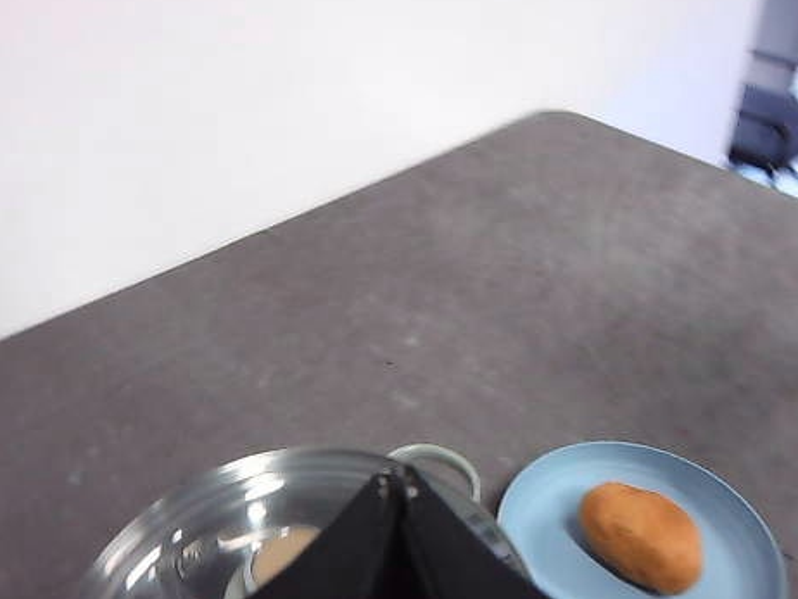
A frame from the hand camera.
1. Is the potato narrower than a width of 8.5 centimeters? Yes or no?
yes
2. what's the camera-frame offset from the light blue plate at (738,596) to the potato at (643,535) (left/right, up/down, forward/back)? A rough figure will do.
left by 7 centimeters; up by 5 centimeters; back by 2 centimeters
